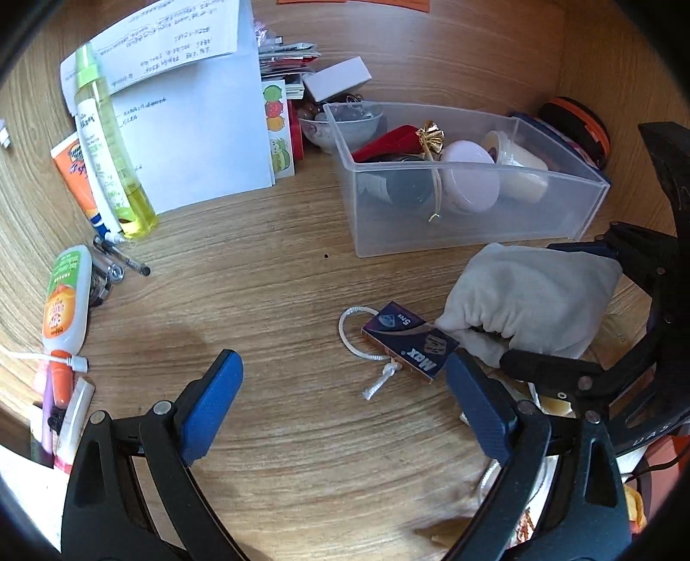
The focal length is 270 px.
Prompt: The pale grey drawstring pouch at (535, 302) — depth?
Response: about 10.2cm

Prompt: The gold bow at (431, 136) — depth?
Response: about 19.0cm

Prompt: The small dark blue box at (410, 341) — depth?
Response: about 13.0cm

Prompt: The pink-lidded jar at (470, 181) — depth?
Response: about 14.1cm

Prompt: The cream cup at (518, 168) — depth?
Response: about 13.3cm

